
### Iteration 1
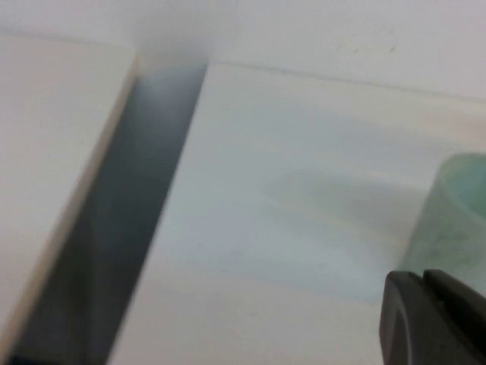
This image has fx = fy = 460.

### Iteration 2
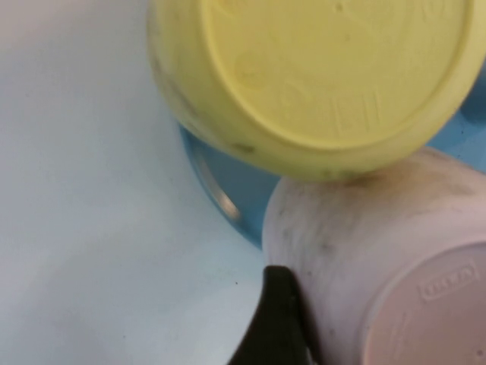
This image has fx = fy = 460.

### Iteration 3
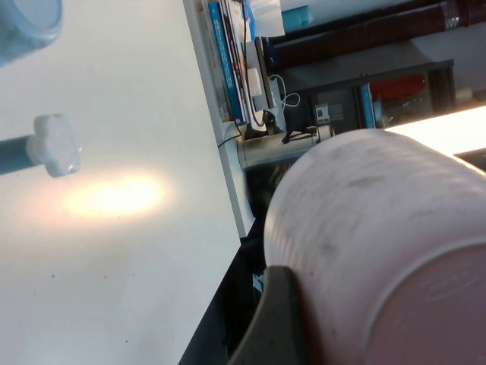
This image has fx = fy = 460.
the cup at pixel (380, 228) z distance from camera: 3.9 inches
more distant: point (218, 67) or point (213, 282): Point (218, 67)
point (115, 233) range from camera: 20.5 inches
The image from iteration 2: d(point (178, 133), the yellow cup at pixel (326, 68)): 6.3 inches
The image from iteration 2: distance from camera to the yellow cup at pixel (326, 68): 3.3 inches
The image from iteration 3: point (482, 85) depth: 106.1 inches
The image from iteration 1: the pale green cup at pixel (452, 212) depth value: 11.3 inches
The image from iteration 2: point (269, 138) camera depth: 3.4 inches
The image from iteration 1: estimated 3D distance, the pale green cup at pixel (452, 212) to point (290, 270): 4.5 inches
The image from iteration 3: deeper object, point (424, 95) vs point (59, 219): Point (424, 95)
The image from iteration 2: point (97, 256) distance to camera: 9.9 inches
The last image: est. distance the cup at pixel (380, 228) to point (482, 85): 118.2 inches
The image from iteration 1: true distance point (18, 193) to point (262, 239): 7.7 inches
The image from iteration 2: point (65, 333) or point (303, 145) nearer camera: Point (303, 145)
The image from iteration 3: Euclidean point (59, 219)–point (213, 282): 16.4 inches
